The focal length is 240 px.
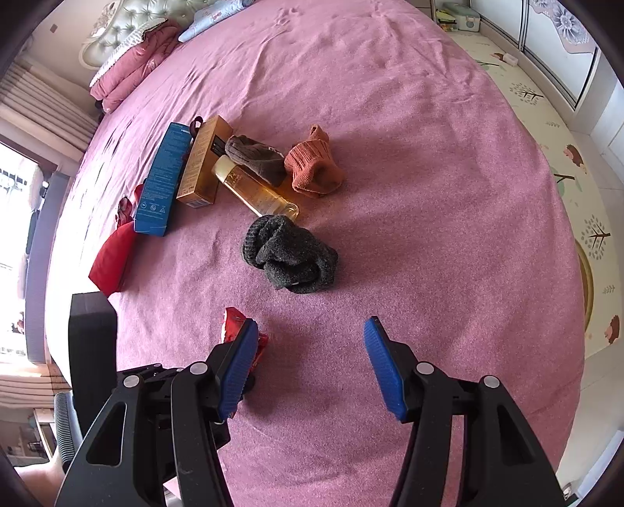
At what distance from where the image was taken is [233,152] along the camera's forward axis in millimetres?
210

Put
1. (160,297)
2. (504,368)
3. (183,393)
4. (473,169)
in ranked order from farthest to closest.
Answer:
(160,297), (473,169), (504,368), (183,393)

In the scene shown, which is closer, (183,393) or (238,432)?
(183,393)

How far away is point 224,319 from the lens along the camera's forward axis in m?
0.196

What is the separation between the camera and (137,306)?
28.9cm

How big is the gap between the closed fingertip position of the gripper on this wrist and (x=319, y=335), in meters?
0.062

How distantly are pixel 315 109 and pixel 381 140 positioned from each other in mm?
100

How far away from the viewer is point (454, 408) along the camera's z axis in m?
0.062

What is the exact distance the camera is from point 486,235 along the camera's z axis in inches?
6.25

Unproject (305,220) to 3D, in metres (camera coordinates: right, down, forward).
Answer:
(-0.004, -0.039, 0.222)

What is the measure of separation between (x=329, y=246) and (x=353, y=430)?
15.7 cm

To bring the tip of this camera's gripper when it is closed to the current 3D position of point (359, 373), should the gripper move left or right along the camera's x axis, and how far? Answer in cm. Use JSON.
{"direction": "right", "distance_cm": 3.6}

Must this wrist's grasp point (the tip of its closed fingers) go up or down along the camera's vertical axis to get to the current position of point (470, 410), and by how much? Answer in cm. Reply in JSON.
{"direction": "down", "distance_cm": 1.7}

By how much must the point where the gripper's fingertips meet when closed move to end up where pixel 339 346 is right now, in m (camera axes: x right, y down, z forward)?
(0.022, 0.030, 0.051)

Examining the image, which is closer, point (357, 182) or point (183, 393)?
point (183, 393)

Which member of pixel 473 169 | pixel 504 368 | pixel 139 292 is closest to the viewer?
pixel 504 368

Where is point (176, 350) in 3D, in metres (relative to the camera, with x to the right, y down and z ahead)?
(-0.161, 0.107, 0.241)

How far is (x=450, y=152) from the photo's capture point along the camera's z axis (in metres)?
0.186

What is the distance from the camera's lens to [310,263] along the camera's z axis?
173 millimetres

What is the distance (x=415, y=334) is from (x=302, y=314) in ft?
0.302

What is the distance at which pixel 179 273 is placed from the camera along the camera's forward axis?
0.856ft

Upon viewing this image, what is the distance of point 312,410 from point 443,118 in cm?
31.4

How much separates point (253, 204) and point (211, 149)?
122 millimetres

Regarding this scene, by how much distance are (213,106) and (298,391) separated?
0.451 meters

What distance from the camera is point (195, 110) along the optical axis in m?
0.366

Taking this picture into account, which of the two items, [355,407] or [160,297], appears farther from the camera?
[160,297]

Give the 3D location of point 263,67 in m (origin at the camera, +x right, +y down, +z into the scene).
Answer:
(-0.086, -0.352, 0.320)
